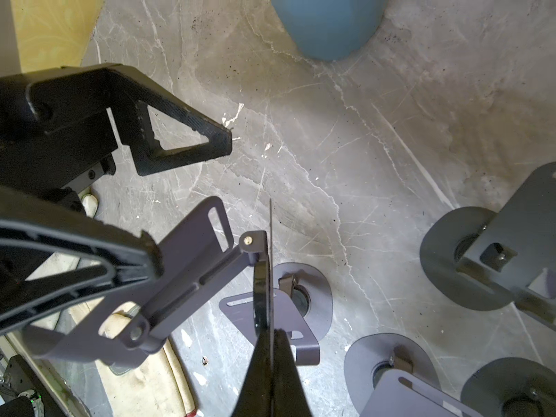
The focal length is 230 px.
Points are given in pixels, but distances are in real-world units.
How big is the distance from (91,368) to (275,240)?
354 mm

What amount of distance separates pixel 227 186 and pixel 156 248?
24.0 cm

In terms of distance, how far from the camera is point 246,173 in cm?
30.5

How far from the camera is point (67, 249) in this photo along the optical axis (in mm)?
63

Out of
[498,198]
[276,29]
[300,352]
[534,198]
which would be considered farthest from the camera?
[276,29]

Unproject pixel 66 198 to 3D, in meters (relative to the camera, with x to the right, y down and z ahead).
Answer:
(-0.105, -0.004, 0.111)

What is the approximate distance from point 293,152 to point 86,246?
0.809ft

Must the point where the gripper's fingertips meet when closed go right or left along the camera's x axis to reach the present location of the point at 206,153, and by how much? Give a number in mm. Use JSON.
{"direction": "left", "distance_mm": 40}

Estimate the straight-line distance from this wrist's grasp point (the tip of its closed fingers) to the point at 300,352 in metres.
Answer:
0.130

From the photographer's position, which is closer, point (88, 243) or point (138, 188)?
point (88, 243)

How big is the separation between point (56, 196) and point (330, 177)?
0.772ft

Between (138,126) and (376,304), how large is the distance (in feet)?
0.827

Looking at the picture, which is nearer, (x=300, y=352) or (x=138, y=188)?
(x=300, y=352)

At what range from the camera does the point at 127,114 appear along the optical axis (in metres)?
0.128

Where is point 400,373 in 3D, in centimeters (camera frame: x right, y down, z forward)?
(7.8, 9.9, 15.4)

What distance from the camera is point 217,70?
1.107 feet

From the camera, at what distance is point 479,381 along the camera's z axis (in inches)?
8.43

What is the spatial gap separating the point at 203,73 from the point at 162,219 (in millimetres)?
211

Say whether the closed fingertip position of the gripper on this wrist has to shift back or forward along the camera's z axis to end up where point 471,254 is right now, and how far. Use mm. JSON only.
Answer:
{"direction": "forward", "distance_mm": 75}

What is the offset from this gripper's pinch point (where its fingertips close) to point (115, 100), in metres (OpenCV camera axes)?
(-0.086, -0.106, 0.030)

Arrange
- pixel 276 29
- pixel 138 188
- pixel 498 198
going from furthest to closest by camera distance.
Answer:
pixel 138 188, pixel 276 29, pixel 498 198

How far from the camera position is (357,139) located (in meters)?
0.268

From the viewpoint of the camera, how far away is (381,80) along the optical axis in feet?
0.877

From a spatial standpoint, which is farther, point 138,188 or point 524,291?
point 138,188

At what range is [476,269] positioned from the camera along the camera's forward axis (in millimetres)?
168

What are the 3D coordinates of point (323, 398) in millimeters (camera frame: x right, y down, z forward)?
(46, 187, 249)

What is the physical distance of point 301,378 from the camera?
257 millimetres
